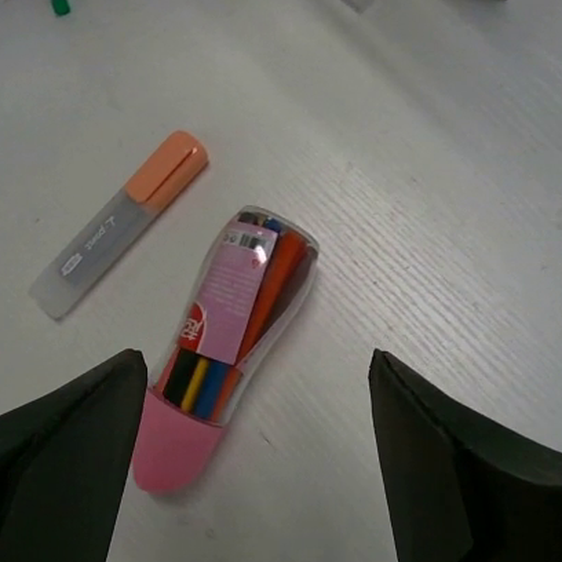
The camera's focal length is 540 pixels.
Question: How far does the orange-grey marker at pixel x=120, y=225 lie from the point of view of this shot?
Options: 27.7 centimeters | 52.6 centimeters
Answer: 27.7 centimeters

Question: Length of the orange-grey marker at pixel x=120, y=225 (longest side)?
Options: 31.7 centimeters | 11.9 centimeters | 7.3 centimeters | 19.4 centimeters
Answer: 11.9 centimeters

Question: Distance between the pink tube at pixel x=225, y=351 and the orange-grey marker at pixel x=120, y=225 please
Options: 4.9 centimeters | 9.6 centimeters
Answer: 9.6 centimeters

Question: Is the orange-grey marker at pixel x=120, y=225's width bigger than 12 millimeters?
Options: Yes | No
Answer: Yes

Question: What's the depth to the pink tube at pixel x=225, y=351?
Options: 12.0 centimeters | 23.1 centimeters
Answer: 23.1 centimeters

